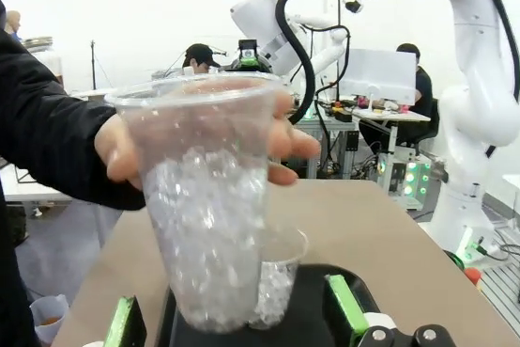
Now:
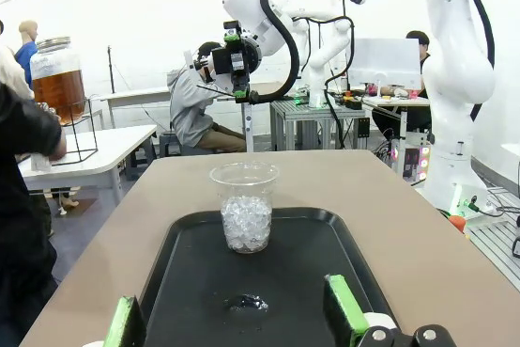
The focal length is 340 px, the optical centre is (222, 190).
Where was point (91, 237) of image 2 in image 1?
[67, 242]
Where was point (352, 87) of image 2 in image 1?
[341, 98]
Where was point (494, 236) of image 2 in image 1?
[498, 279]
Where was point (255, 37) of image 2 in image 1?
[268, 55]
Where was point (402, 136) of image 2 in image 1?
[390, 151]
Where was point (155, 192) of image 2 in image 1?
[145, 230]
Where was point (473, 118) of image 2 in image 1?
[488, 156]
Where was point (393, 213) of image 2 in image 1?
[413, 271]
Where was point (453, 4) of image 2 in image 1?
[485, 37]
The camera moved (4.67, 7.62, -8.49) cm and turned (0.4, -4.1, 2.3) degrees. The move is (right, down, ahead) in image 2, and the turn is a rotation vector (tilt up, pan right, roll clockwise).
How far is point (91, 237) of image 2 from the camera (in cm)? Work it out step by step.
In image 1: (67, 242)
Lens distortion: too large to triangulate
Depth: about 237.9 cm
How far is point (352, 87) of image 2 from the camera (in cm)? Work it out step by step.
In image 1: (341, 98)
Lens distortion: too large to triangulate
Depth: about 267.9 cm
